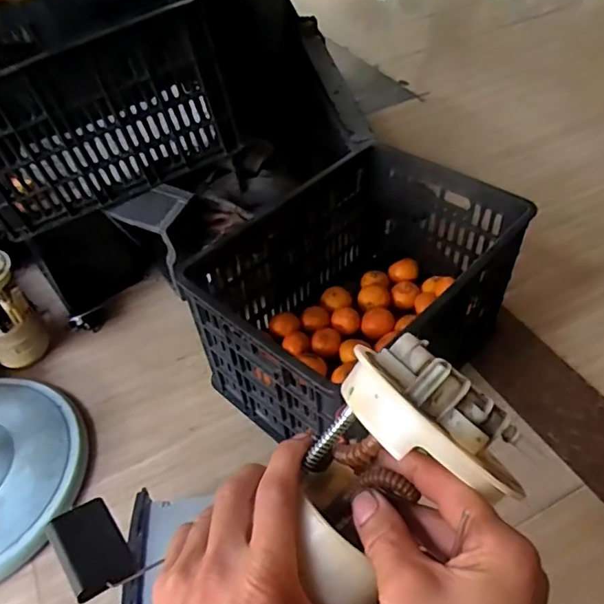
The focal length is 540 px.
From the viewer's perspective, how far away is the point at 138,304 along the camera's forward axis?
114.7 cm

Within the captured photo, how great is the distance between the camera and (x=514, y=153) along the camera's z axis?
4.837ft

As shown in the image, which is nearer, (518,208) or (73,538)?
(73,538)

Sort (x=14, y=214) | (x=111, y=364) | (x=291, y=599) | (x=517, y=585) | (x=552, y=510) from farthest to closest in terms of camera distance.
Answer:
(x=111, y=364) → (x=14, y=214) → (x=552, y=510) → (x=291, y=599) → (x=517, y=585)

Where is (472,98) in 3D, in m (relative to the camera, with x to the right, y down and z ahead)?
(0.523, -0.624, 1.683)

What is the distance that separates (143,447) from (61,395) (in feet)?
0.62

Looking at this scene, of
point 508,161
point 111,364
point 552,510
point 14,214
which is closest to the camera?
point 552,510

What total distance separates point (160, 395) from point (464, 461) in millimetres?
801

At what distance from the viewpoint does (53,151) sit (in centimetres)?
89.6

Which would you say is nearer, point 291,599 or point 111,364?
point 291,599

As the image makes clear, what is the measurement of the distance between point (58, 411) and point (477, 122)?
4.393ft

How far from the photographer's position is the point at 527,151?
1.48m

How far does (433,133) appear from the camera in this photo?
1529 mm

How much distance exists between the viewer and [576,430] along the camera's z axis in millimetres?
889

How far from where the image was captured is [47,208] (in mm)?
976

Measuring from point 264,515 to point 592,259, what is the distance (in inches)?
43.53

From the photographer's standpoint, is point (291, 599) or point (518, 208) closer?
point (291, 599)

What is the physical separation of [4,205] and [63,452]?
17.23 inches

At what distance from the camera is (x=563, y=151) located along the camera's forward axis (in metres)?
1.47

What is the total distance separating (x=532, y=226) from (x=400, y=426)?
1.09 meters

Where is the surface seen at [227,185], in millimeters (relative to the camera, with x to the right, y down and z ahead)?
(-146, -226, 1052)

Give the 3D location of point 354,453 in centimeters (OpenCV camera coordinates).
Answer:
(2.8, 8.2, 29.1)

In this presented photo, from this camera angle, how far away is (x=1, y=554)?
77.1 cm
